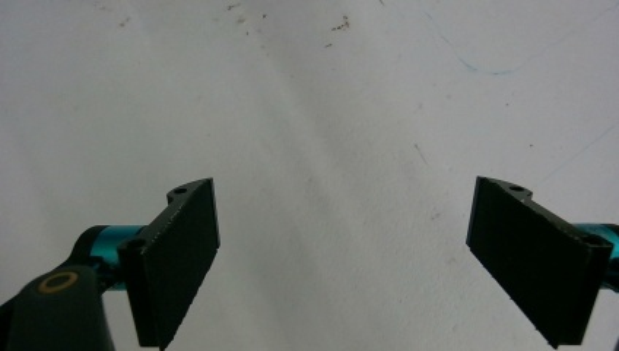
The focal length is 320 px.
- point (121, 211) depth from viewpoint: 167 millimetres.
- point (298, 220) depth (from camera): 179 millimetres.
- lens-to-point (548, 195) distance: 205 millimetres.
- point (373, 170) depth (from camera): 191 millimetres.
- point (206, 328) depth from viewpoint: 163 millimetres.
